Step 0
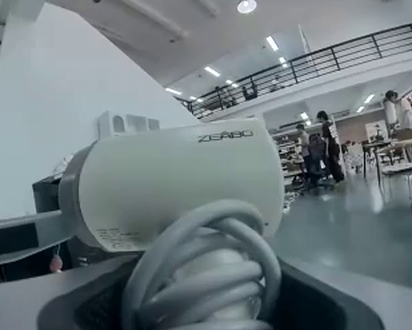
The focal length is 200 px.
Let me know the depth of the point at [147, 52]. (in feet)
22.0 ft.
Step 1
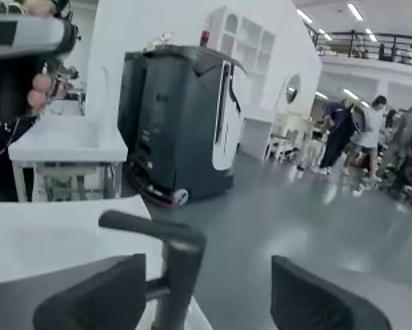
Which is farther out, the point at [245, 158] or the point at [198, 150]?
The point at [245, 158].
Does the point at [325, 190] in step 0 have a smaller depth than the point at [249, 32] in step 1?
No.
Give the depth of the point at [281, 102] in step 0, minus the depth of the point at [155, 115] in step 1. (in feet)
13.8 ft.
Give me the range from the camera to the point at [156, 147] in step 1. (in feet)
4.5 ft.
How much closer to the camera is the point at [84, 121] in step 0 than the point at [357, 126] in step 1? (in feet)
1.4 ft.
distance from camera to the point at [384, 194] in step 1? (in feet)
9.2 ft.
